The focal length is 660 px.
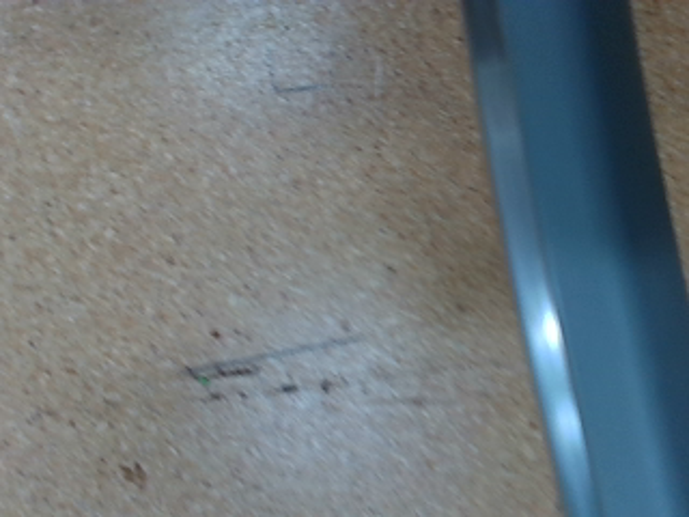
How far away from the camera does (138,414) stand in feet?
0.722

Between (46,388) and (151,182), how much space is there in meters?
0.077

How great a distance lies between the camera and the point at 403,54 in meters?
0.221

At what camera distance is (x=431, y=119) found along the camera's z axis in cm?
22.1

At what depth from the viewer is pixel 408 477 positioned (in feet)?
0.721

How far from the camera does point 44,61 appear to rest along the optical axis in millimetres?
221

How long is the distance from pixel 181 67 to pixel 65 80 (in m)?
0.039

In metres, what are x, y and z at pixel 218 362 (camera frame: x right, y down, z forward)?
(-0.045, 0.036, 0.220)

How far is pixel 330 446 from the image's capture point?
0.722 ft

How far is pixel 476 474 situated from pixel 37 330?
0.153 m

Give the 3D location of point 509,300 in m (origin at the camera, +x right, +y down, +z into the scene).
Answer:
(0.052, 0.015, 0.220)

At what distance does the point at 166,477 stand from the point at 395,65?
15.7cm

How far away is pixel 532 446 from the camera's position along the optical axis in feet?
0.720

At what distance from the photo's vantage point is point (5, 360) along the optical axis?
0.220 meters

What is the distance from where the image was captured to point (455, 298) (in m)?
0.220

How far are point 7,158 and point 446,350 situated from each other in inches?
6.29

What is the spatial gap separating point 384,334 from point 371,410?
0.025 m

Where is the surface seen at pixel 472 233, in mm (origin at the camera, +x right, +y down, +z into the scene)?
(40, -7, 221)
